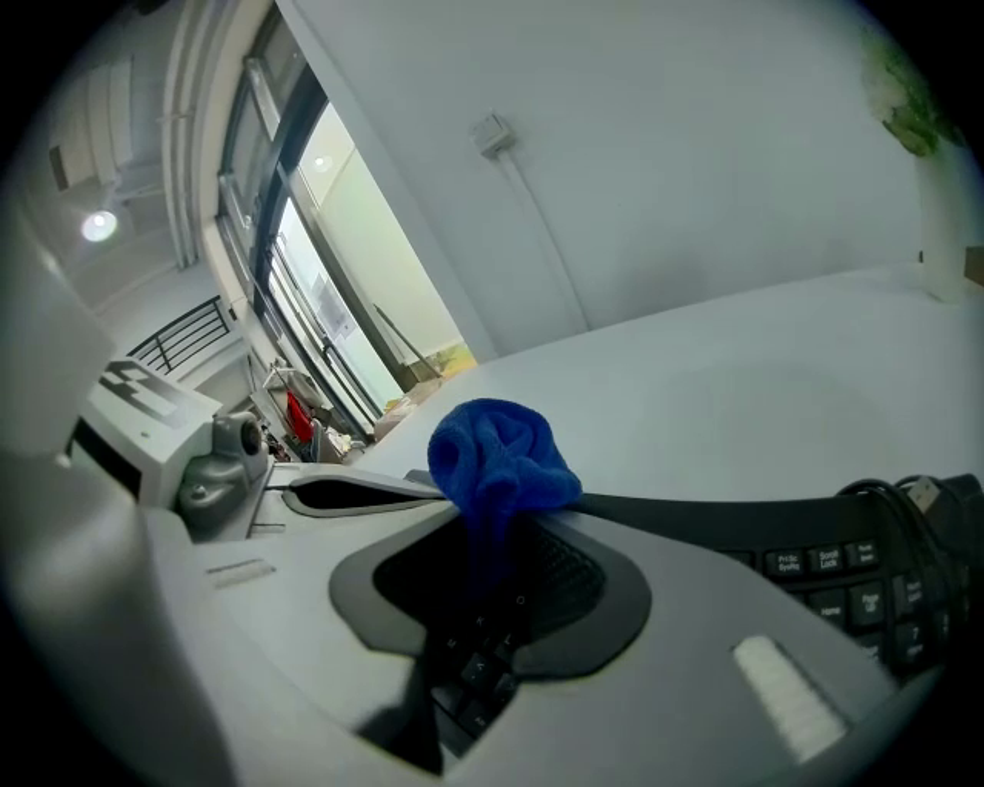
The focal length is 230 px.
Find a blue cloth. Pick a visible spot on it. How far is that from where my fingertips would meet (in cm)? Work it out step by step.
Where the fingertips would meet: at (481, 494), depth ~ 10.7 cm
Blue cloth: at (497, 463), depth ~ 9.5 cm
Ahead = object depth - fingertip depth = 9.5 - 10.7 = -1.2 cm
Right of the fingertips ~ 0.8 cm
Down from the fingertips ~ -2.0 cm
Straight-line distance = sqrt(ahead**2 + right**2 + down**2) = sqrt((-1.2)**2 + 0.8**2 + (-2.0)**2) = 2.5 cm
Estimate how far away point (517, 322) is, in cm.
64.0
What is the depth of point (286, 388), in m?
2.154
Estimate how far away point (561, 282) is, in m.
0.532
